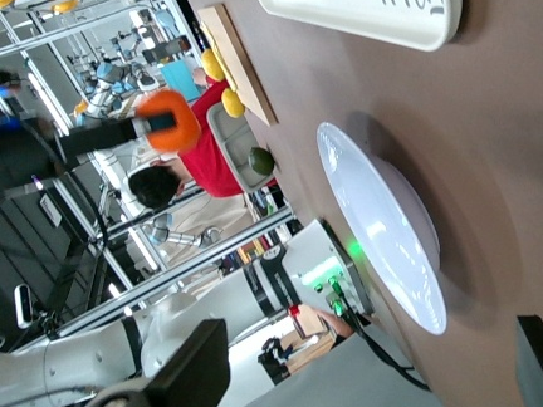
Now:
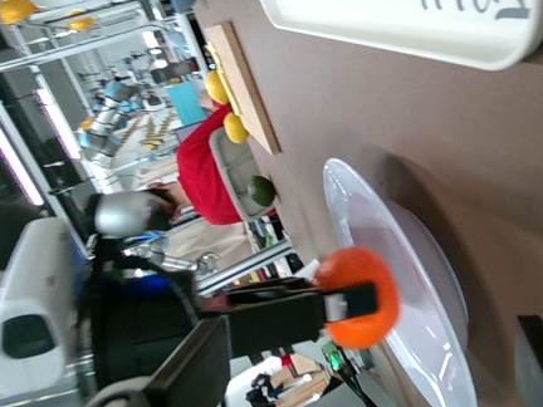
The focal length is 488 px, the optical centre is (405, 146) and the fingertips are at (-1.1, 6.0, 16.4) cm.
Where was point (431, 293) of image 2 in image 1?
[410, 230]
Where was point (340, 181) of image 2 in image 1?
[331, 142]
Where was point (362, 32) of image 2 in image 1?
[339, 19]
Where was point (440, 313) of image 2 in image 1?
[417, 245]
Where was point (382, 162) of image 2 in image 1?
[365, 124]
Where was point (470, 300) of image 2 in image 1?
[439, 231]
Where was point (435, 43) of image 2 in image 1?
[392, 30]
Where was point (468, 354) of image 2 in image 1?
[438, 273]
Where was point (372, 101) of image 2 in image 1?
[352, 74]
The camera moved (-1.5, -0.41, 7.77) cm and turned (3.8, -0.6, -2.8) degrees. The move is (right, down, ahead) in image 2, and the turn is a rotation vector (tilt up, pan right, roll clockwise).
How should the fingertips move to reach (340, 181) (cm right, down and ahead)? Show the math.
In image 1: (331, 142)
Lens distortion: small
With the camera's turn undone = (331, 142) rotated by (-3.8, 0.6, 2.8) degrees = (336, 171)
Disparity in y = 171 - 181 = -10 px
Pixels from centre = 171 - 146 = 25 px
Depth = (focal length × move down - pixels from centre × move ahead) / disparity = (488 × (-0.41) - 25 × 7.77) / (-10) = (-200.08 - 194.25) / (-10) = -394.33 / (-10) = 39.4 cm
Right of the camera = (x - centre x) × depth / focal length = (340 - 405) × 39.4 / 488 = -5.2 cm
Down from the camera = (y - centre y) × depth / focal length = (181 - 146) × 39.4 / 488 = 2.8 cm
From the fingertips = (right, down, depth) - fingertips = (-5.2, 2.8, 39.4) - (-1.1, 6.0, 16.4) = (-4.1, -3.2, 23.0) cm
Is that point where the fingertips would close? no
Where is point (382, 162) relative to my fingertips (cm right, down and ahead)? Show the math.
In image 1: (365, 124)
Lens distortion: small, but the shift is too small to rely on once the turn is undone
Depth by eye ≈ 37.9 cm
Right of the camera = (x - centre x) × depth / focal length = (382 - 405) × 37.9 / 488 = -1.8 cm
Down from the camera = (y - centre y) × depth / focal length = (162 - 146) × 37.9 / 488 = 1.2 cm
From the fingertips = (right, down, depth) - fingertips = (-1.8, 1.2, 37.9) - (-1.1, 6.0, 16.4) = (-0.7, -4.8, 21.5) cm
Is that point where the fingertips would close? no
